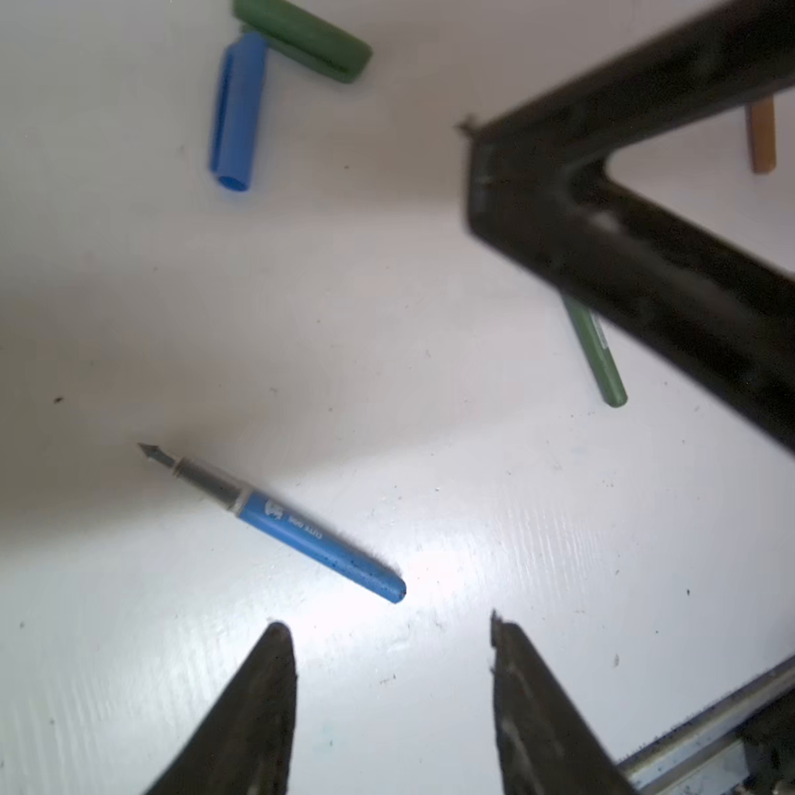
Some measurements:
> Right or left? Which way must the blue cap at (237,110) be moved for it to appear horizontally centred in the photo?
right
> is the blue pen at (274,520) on the right of the claw?
no
> Seen from the wrist camera, is moving the green pen at (596,358) toward the green cap at (305,38) a move to the right or to the left?
left
> Which way in the image, up or down, should the robot move the blue cap at (237,110) to put it at the green pen at (596,358)?
down
